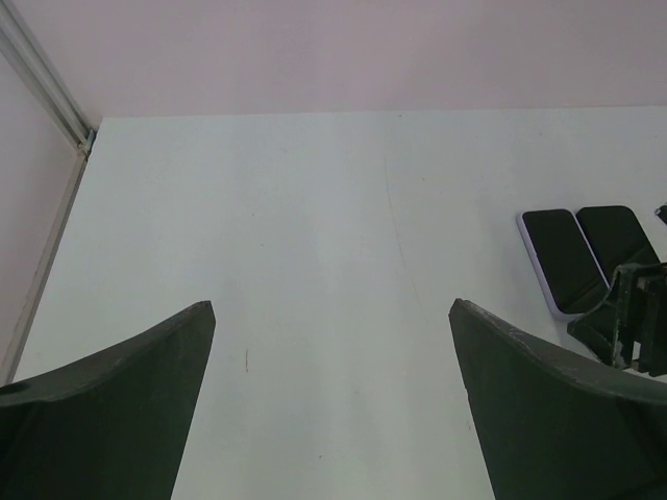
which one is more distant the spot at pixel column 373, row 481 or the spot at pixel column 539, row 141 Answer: the spot at pixel column 539, row 141
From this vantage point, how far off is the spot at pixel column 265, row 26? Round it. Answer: 52 centimeters
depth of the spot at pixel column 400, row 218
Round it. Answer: 54 centimeters
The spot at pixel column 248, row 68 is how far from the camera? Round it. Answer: 57 centimeters
